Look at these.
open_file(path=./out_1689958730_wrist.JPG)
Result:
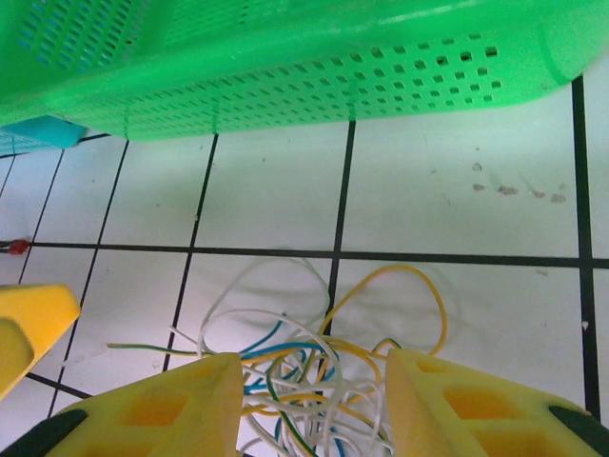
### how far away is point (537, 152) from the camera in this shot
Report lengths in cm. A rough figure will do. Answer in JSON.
{"estimate_cm": 15}

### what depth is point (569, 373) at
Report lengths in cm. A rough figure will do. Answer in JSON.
{"estimate_cm": 13}

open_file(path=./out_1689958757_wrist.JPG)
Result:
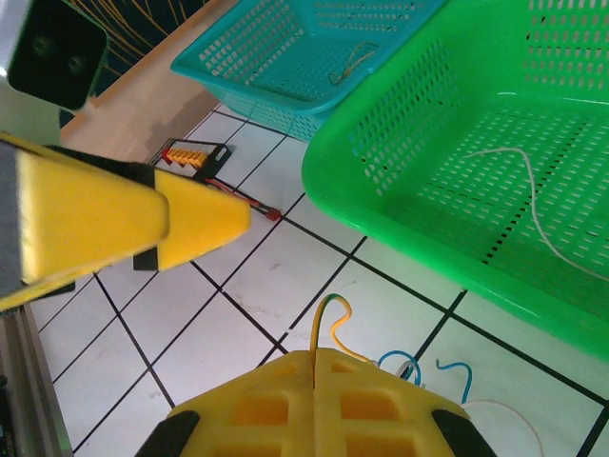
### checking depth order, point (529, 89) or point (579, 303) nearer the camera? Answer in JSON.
{"estimate": "point (579, 303)"}

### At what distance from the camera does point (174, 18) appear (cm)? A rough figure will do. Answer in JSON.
{"estimate_cm": 61}

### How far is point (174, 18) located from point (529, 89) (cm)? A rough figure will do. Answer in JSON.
{"estimate_cm": 54}

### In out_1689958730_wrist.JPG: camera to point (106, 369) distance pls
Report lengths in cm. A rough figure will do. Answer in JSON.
{"estimate_cm": 24}

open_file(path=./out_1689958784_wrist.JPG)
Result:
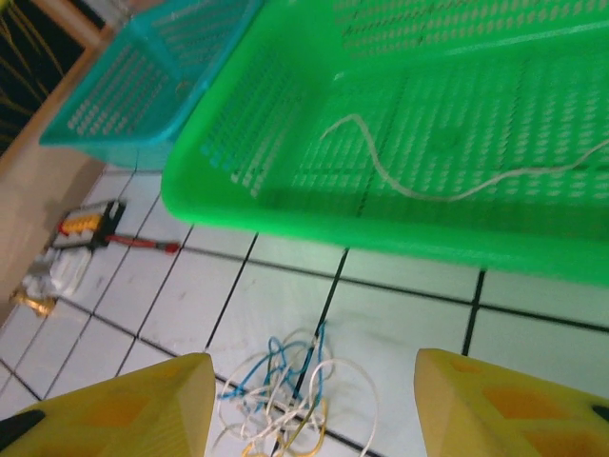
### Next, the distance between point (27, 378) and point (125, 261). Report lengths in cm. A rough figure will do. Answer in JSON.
{"estimate_cm": 18}

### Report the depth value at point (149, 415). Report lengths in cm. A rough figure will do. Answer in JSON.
{"estimate_cm": 6}

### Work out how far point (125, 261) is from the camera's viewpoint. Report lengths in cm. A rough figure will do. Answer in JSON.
{"estimate_cm": 45}

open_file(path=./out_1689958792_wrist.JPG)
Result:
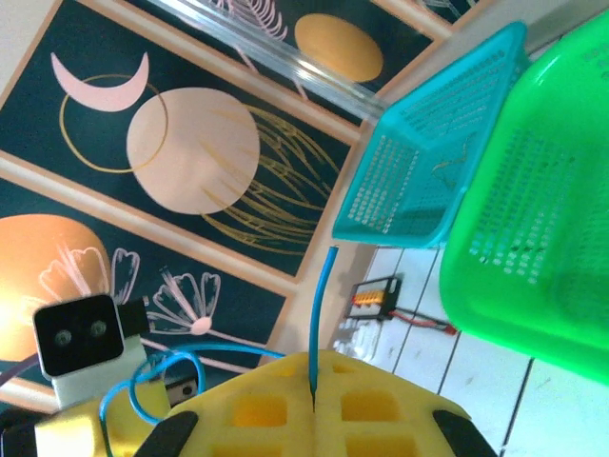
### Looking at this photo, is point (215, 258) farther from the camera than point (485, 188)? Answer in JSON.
{"estimate": true}

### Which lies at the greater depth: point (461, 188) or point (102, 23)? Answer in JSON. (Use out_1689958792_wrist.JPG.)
{"estimate": "point (102, 23)"}

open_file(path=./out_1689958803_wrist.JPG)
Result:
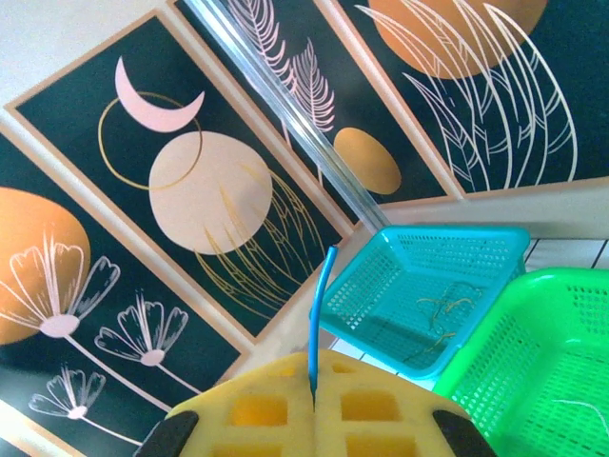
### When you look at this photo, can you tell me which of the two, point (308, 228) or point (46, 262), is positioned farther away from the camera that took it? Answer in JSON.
{"estimate": "point (308, 228)"}

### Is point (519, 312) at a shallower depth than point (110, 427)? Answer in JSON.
{"estimate": true}

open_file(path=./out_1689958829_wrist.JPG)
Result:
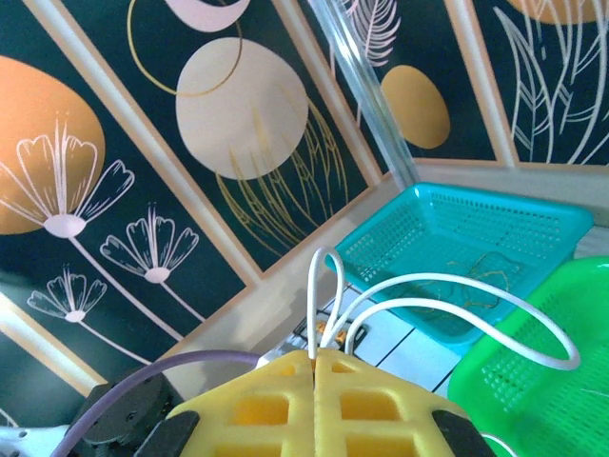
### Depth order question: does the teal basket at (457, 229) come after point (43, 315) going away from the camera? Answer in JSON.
{"estimate": true}

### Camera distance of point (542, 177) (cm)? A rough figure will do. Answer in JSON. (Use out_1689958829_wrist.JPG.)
{"estimate_cm": 60}

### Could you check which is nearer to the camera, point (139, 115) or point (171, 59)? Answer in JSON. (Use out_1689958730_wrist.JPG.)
{"estimate": "point (171, 59)"}

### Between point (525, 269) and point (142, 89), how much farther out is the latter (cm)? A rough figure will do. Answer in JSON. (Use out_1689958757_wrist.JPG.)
{"estimate_cm": 36}

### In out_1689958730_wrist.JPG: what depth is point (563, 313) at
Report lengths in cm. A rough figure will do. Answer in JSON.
{"estimate_cm": 13}

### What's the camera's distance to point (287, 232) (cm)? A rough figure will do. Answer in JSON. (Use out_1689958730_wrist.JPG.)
{"estimate_cm": 20}

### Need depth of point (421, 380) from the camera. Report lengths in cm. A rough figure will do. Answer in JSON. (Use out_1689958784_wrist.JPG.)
{"estimate_cm": 9}

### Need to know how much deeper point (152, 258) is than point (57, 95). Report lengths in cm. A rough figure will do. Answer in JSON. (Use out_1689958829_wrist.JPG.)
{"estimate_cm": 11}

